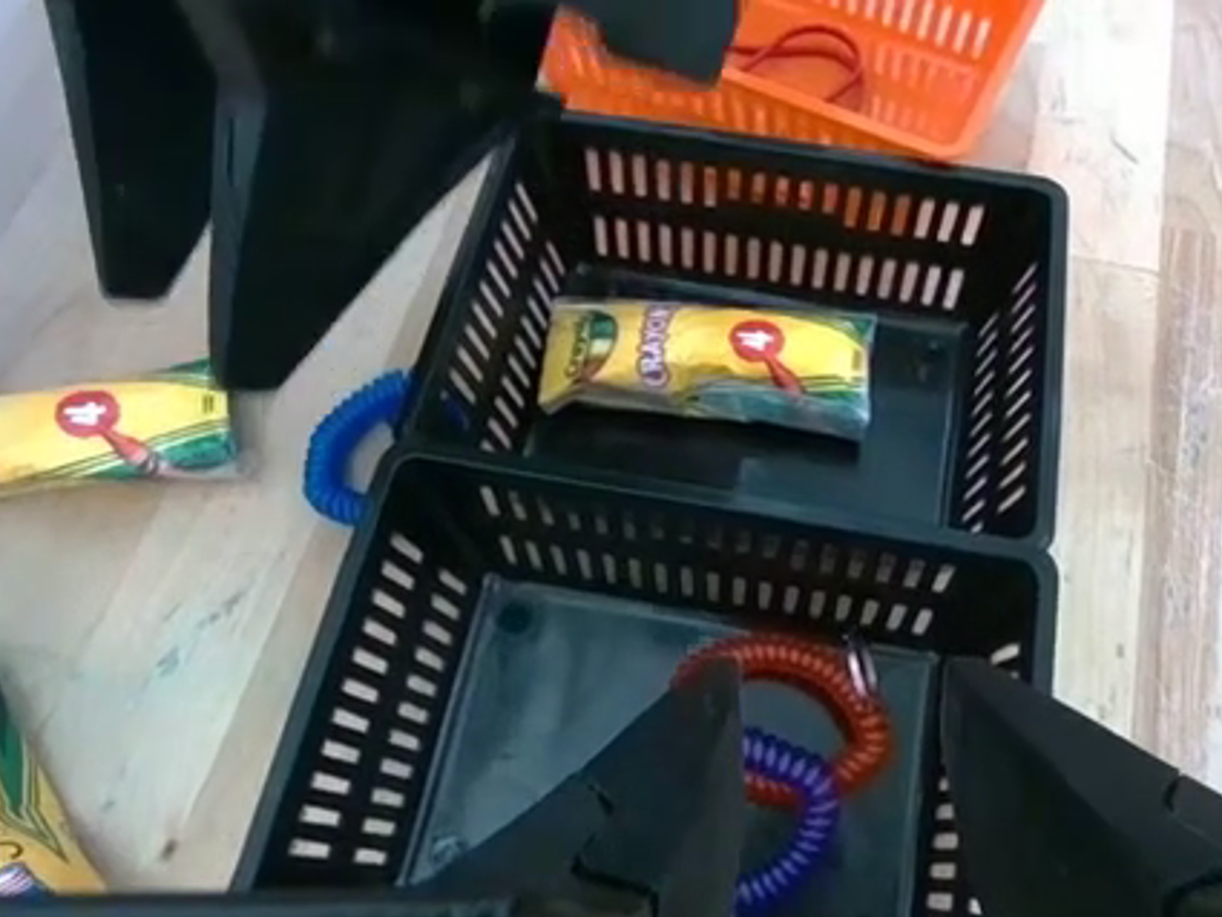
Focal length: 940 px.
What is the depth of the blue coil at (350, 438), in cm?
28.7
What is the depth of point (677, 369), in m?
0.262
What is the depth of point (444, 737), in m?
0.239
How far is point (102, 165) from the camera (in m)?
0.183
